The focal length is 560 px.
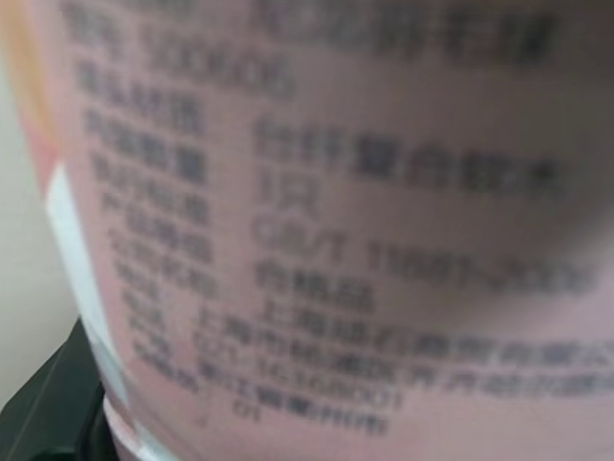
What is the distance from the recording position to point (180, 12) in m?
0.039

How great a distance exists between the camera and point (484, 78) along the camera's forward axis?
38mm

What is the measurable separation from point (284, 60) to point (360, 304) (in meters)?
0.020

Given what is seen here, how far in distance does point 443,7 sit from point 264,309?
0.026 m

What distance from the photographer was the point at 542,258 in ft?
0.139

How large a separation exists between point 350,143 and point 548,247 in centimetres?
1.7

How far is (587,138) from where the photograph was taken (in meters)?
0.039

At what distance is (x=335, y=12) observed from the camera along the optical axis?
0.122 feet

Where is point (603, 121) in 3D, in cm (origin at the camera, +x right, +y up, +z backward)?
(2.0, 0.7, -3.9)

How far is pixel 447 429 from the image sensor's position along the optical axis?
5.0 centimetres

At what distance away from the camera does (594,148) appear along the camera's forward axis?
0.129 ft

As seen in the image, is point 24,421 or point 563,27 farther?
point 24,421

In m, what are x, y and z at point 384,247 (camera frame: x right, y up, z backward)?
(0.006, -0.001, -0.043)

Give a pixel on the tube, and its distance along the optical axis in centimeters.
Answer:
(373,274), 4.4 centimeters

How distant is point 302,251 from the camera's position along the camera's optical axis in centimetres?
4.4
